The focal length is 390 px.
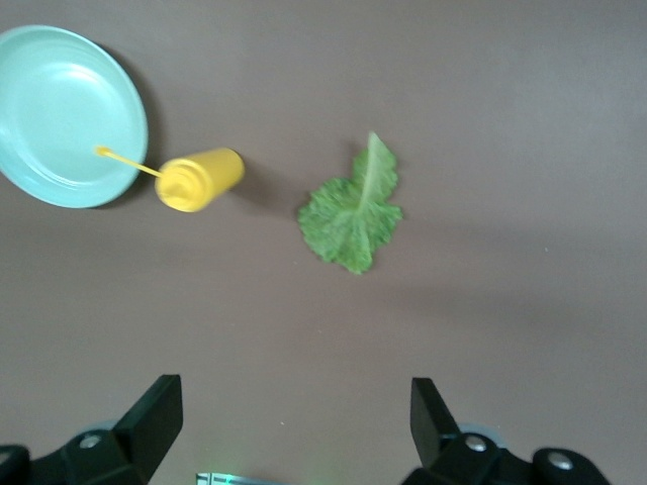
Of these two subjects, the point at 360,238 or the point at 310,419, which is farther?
the point at 310,419

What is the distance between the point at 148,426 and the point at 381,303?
425 millimetres

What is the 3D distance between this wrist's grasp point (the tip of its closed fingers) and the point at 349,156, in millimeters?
350

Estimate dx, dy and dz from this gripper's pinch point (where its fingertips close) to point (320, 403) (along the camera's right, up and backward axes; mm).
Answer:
(3, -177, -416)

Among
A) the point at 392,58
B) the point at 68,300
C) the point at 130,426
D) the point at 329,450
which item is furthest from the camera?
the point at 329,450

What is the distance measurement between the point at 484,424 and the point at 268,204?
1.487 ft

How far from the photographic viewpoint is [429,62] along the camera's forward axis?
17.07 inches

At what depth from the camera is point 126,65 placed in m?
0.446

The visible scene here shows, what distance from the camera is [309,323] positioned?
1.768 ft

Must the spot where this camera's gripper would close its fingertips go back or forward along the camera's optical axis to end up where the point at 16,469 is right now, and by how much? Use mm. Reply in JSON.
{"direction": "back", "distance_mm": 68}

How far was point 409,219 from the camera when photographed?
0.490 meters

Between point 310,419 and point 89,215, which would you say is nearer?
point 89,215

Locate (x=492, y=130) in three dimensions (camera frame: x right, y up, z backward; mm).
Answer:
(194, 132, -453)

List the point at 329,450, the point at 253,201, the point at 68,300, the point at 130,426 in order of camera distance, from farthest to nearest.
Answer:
the point at 329,450
the point at 68,300
the point at 253,201
the point at 130,426

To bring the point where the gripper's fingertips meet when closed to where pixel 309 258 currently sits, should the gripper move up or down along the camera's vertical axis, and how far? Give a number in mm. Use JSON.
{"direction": "up", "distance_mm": 42}

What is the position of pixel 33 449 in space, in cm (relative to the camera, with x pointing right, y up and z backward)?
(-47.2, -33.2, -62.8)

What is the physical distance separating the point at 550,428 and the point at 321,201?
0.483 m

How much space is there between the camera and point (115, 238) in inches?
20.20

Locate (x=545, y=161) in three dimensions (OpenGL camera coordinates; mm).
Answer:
(260, 99, -461)

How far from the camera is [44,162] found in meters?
0.478

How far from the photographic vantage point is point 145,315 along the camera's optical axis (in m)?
0.546

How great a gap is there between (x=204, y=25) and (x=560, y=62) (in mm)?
397

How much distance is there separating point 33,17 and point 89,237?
258 millimetres

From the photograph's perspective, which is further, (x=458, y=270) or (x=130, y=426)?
(x=458, y=270)

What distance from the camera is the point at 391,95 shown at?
1.463 feet

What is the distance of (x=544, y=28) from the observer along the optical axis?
1.376 feet

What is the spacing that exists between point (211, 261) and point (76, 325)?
23.1 centimetres
